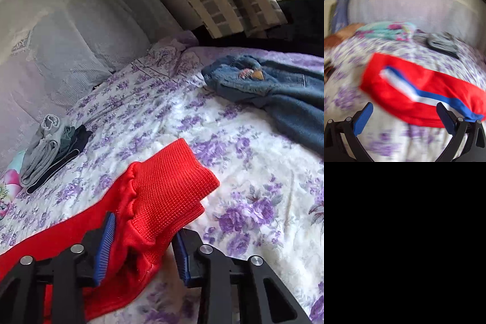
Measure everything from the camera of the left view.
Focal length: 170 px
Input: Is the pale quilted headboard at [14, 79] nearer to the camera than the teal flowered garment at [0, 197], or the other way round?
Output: the teal flowered garment
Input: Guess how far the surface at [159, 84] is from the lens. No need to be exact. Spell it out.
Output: sixty centimetres
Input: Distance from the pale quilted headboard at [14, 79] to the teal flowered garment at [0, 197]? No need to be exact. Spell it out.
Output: sixty-three centimetres
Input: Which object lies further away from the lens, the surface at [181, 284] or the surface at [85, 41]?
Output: the surface at [85, 41]
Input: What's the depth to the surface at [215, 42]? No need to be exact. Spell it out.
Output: fifty centimetres
